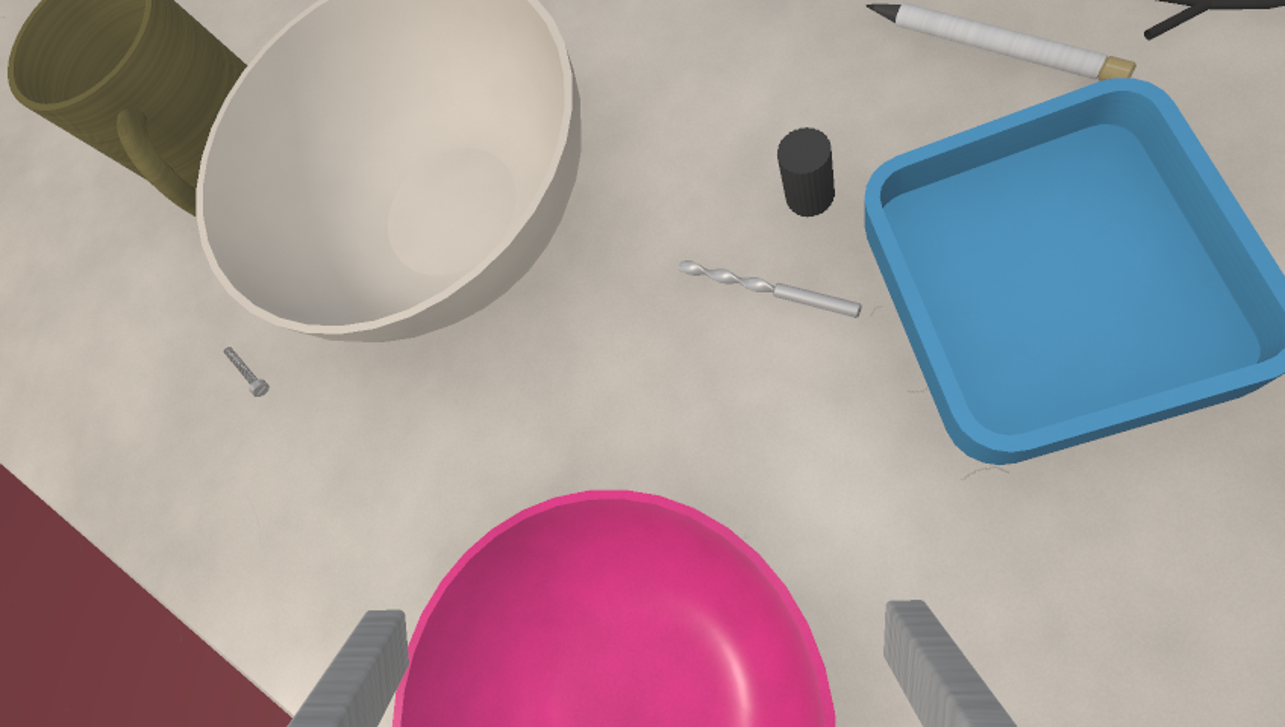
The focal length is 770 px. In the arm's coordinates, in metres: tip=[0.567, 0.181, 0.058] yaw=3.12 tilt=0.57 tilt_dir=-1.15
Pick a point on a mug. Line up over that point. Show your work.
Mug: at (137, 94)
Spot straight below the gripper: (724, 627)
Gap right in the picture ≈ -0.212 m
Gap up in the picture ≈ 0.205 m
Picture right, in the arm's axes = (cos(yaw), sin(yaw)) = (cos(3.12), sin(3.12)) = (-1.000, 0.022)
Picture up, in the arm's axes = (-sin(yaw), cos(yaw)) = (-0.022, -1.000)
Move = gap right × picture right + gap up × picture up = -0.212 × (-1.000, 0.022) + 0.205 × (-0.022, -1.000) = (0.207, -0.210) m
Target = tip + move = (0.567, 0.181) + (0.207, -0.210) = (0.774, -0.029) m
Length of the move = √(0.207² + (-0.210)²) = 0.295 m
Lined up before moving (within 0.02 m)? 0.295 ≥ 0.02, so no
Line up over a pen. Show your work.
Pen: at (1006, 41)
Spot straight below the gripper: (724, 627)
Gap right in the picture ≈ 0.119 m
Gap up in the picture ≈ 0.206 m
Picture right, in the arm's axes = (cos(yaw), sin(yaw)) = (cos(3.12), sin(3.12)) = (-1.000, 0.022)
Picture up, in the arm's axes = (-sin(yaw), cos(yaw)) = (-0.022, -1.000)
Move = gap right × picture right + gap up × picture up = 0.119 × (-1.000, 0.022) + 0.206 × (-0.022, -1.000) = (-0.124, -0.203) m
Target = tip + move = (0.567, 0.181) + (-0.124, -0.203) = (0.443, -0.022) m
Length of the move = √((-0.124)² + (-0.203)²) = 0.238 m
Lined up before moving (within 0.02 m)? 0.238 ≥ 0.02, so no
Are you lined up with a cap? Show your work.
Cap: at (806, 171)
Spot straight below the gripper: (724, 627)
Gap right in the picture ≈ 0.042 m
Gap up in the picture ≈ 0.150 m
Picture right, in the arm's axes = (cos(yaw), sin(yaw)) = (cos(3.12), sin(3.12)) = (-1.000, 0.022)
Picture up, in the arm's axes = (-sin(yaw), cos(yaw)) = (-0.022, -1.000)
Move = gap right × picture right + gap up × picture up = 0.042 × (-1.000, 0.022) + 0.150 × (-0.022, -1.000) = (-0.045, -0.149) m
Target = tip + move = (0.567, 0.181) + (-0.045, -0.149) = (0.522, 0.032) m
Length of the move = √((-0.045)² + (-0.149)²) = 0.156 m
Lined up (within 0.02 m)? 0.156 ≥ 0.02, so no
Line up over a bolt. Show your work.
Bolt: at (249, 376)
Spot straight below the gripper: (724, 627)
Gap right in the picture ≈ -0.206 m
Gap up in the picture ≈ 0.109 m
Picture right, in the arm's axes = (cos(yaw), sin(yaw)) = (cos(3.12), sin(3.12)) = (-1.000, 0.022)
Picture up, in the arm's axes = (-sin(yaw), cos(yaw)) = (-0.022, -1.000)
Move = gap right × picture right + gap up × picture up = -0.206 × (-1.000, 0.022) + 0.109 × (-0.022, -1.000) = (0.204, -0.114) m
Target = tip + move = (0.567, 0.181) + (0.204, -0.114) = (0.771, 0.067) m
Length of the move = √(0.204² + (-0.114)²) = 0.234 m
Lined up before moving (within 0.02 m)? 0.234 ≥ 0.02, so no
